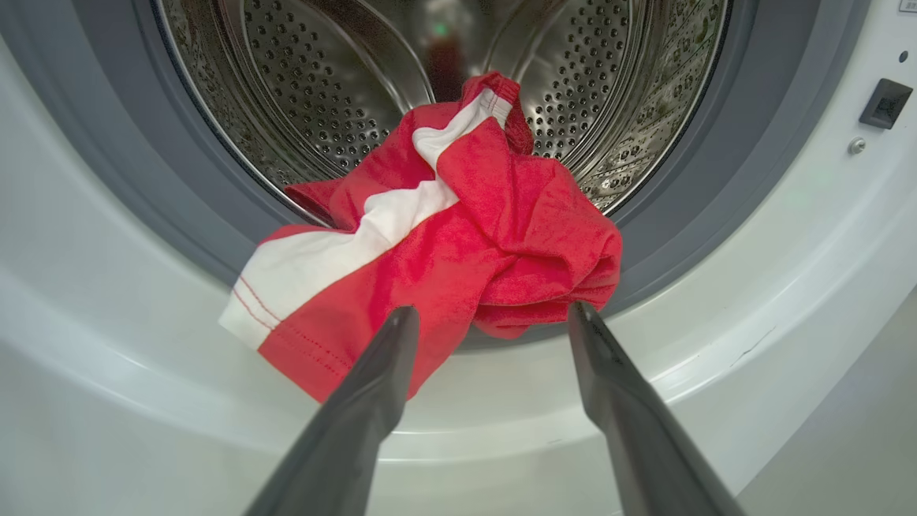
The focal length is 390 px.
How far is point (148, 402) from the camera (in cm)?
18.6
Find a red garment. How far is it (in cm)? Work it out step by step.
Location: (471, 238)
Edge pixels: (267, 358), (567, 171)
Span in the image = √((567 − 267)² + (358 − 171)²) = 354 px
Actual span ≈ 16.5 cm
Depth = focal length × actual span ÷ span in the image = 390 × 16.5 ÷ 354 = 18.2 cm
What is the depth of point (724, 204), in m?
0.199
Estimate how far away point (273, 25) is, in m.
0.422
